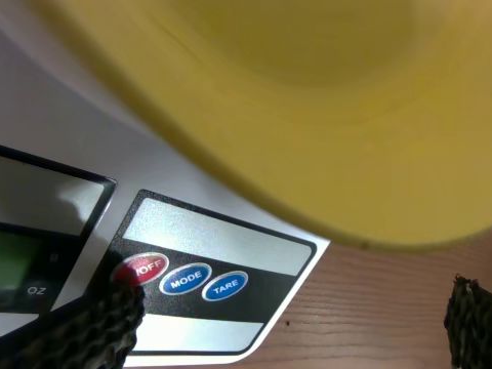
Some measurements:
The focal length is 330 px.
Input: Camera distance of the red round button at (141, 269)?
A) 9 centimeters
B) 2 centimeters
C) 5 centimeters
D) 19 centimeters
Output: A)
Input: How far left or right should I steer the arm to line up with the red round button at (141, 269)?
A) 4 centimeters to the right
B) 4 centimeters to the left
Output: B)
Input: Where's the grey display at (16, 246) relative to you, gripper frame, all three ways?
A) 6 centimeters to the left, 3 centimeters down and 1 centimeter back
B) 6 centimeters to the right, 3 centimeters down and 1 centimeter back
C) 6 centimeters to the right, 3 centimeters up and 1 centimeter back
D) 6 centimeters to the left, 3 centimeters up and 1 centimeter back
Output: D)
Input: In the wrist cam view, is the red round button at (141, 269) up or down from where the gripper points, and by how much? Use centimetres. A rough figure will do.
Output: 1 centimeter up
